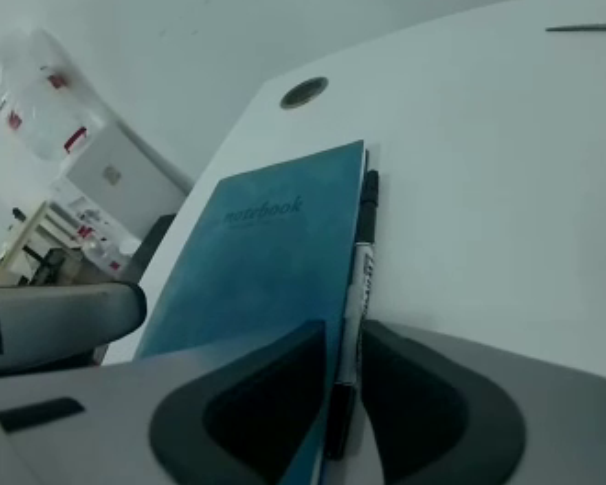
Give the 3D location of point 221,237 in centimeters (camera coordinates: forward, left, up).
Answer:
(20.1, 5.9, 0.2)

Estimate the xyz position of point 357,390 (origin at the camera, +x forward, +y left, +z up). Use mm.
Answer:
(121, -23, -67)

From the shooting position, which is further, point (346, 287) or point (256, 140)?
point (256, 140)

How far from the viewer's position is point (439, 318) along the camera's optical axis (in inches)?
4.36

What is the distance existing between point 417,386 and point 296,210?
12.4 cm

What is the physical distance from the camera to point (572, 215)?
0.309ft

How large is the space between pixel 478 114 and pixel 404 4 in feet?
1.411

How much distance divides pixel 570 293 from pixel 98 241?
1.952 m

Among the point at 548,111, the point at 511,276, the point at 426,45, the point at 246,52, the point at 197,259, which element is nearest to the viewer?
the point at 511,276

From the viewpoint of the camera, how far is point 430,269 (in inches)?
4.87

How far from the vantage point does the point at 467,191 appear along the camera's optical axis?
13.2 centimetres

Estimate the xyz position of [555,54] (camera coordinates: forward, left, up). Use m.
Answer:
(0.136, -0.205, 0.144)

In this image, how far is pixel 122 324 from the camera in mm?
113

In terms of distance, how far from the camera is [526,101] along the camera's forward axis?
0.442 feet

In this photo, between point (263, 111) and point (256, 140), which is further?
point (263, 111)

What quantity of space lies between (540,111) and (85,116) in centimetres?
125.3

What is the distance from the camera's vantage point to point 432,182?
147mm

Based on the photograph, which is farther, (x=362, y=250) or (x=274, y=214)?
(x=274, y=214)

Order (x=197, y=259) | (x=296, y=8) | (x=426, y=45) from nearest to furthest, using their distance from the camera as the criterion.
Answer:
(x=197, y=259) → (x=426, y=45) → (x=296, y=8)

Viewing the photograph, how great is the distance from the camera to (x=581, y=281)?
3.24 inches

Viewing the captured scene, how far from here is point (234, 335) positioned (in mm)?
156

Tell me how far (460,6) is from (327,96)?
1.264 feet

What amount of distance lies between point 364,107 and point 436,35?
0.150m
